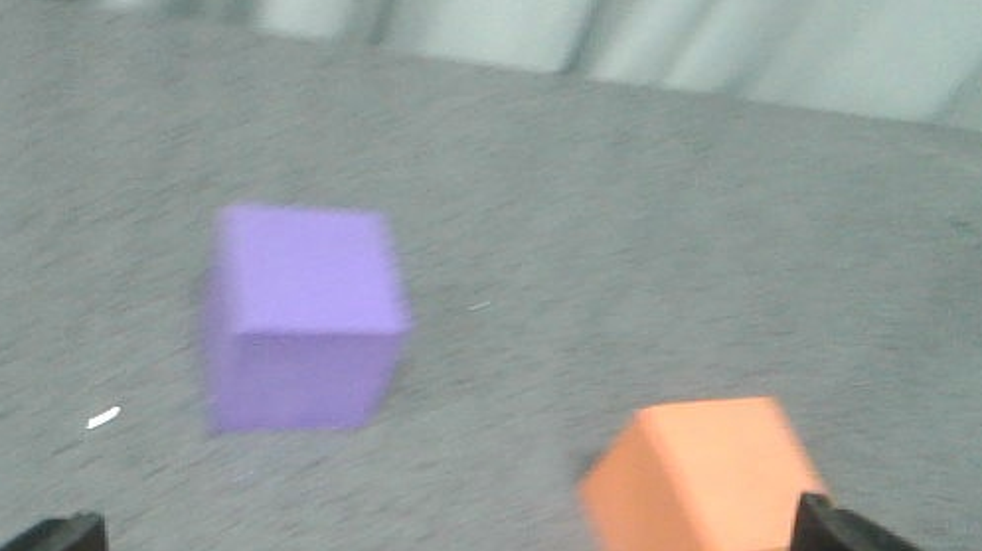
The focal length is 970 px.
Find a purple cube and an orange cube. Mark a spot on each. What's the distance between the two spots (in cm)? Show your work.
Purple cube: at (309, 320), depth ≈ 33.4 cm
Orange cube: at (690, 502), depth ≈ 33.4 cm
Difference in the image plane ≈ 14.6 cm
Depth difference = 33.4 − 33.4 = 0.0 cm
Total distance = √(difference in the image plane² + depth difference²) = √(14.6² + 0.0²) = 14.6 cm
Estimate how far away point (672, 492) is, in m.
0.34
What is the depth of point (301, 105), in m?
0.51
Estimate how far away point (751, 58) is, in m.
0.65
